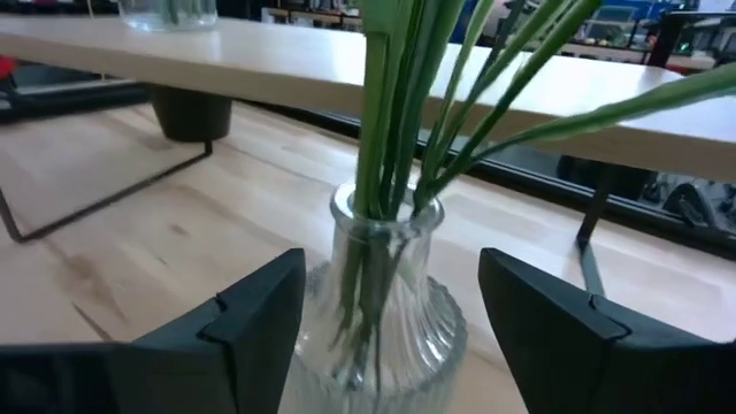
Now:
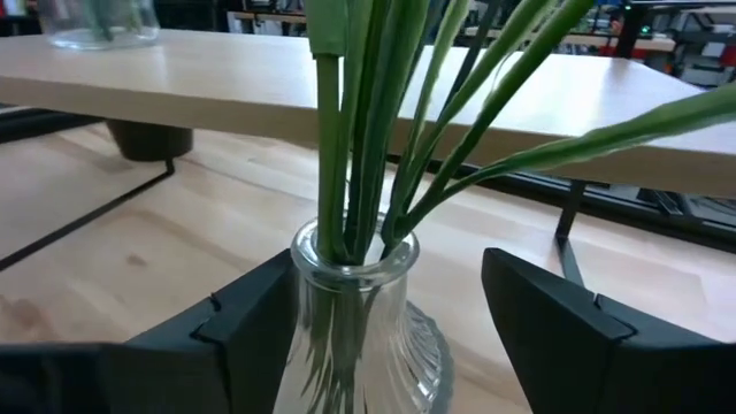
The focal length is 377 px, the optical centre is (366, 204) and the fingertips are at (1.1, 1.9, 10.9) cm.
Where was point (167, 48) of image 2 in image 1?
[223, 34]
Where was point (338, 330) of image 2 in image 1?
[366, 282]
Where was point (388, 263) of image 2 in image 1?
[416, 221]
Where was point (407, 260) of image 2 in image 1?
[433, 221]
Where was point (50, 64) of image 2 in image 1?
[125, 41]
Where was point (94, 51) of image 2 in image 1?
[162, 32]
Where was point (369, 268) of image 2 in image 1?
[400, 224]
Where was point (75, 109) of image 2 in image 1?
[142, 77]
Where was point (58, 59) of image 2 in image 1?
[131, 37]
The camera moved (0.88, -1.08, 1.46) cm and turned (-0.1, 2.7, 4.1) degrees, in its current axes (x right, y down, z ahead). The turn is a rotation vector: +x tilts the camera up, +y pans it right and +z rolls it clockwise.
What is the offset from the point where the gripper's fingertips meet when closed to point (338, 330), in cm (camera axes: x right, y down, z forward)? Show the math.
In image 1: (366, 282)
Lens distortion: small
Corrected for the turn = (366, 282) rotated by (0.1, -2.7, -4.1) degrees = (354, 282)
Shift in y = 282 - 330 = -48 px
Pixels from centre = 282 - 204 = 78 px
Depth = (focal length * move down - pixels from centre * move ahead) / shift = (377 * (-1.08) - 78 * 1.46) / (-48) = (-407.16 - 113.88) / (-48) = -521.04 / (-48) = 10.9 cm
Right of the camera = (x - centre x) * depth / focal length = (338 - 366) * 10.9 / 377 = -0.8 cm
Down from the camera = (y - centre y) * depth / focal length = (330 - 204) * 10.9 / 377 = 3.6 cm
Offset = (right, down, depth) - fingertips = (-0.8, 3.6, 10.9) - (1.1, 1.9, 10.9) = (-1.9, 1.7, 0.0) cm
Between the fingers? maybe
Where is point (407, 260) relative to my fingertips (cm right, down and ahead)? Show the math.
In image 1: (433, 221)
Lens distortion: small
Corrected for the turn = (433, 221) rotated by (0.1, -2.7, -4.1) degrees = (416, 216)
Shift in y = 216 - 260 = -44 px
Pixels from centre = 216 - 204 = 12 px
Depth = (focal length * move down - pixels from centre * move ahead) / shift = (377 * (-1.08) - 12 * 1.46) / (-44) = (-407.16 - 17.52) / (-44) = -424.68 / (-44) = 9.7 cm
Right of the camera = (x - centre x) * depth / focal length = (407 - 366) * 9.7 / 377 = 1.1 cm
Down from the camera = (y - centre y) * depth / focal length = (260 - 204) * 9.7 / 377 = 1.4 cm
Offset = (right, down, depth) - fingertips = (1.1, 1.4, 9.7) - (1.1, 1.9, 10.9) = (0.0, -0.5, -1.2) cm
Between the fingers? yes
